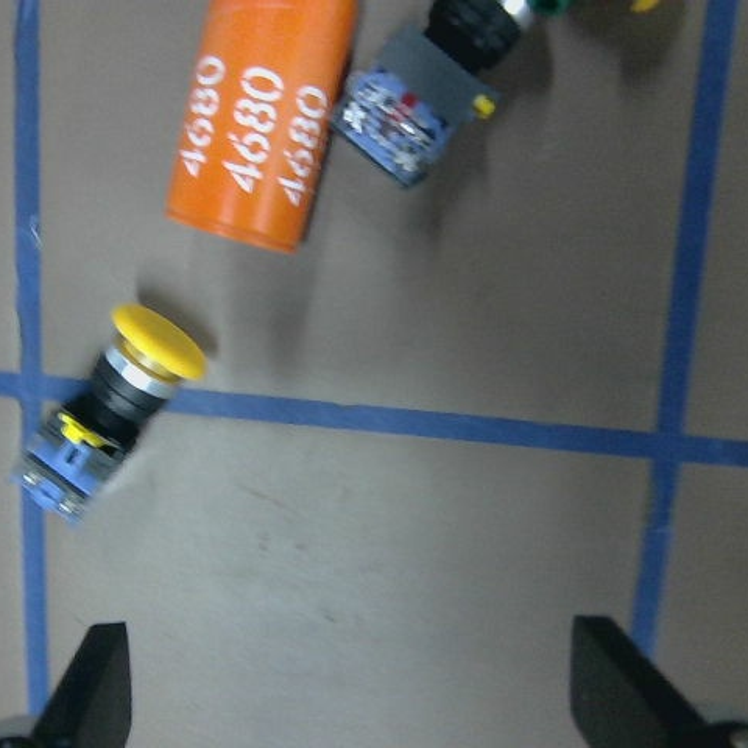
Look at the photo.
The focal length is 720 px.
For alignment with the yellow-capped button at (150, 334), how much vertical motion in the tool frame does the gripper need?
Around 2.4 inches up, I think.
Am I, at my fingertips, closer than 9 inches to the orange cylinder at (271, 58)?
Yes
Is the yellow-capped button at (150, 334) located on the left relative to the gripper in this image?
Yes
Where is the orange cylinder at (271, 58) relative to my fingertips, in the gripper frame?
Go 0.7 inches left, 5.6 inches up and 2.5 inches forward.
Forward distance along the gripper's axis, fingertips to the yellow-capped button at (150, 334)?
Around 3.6 inches forward.
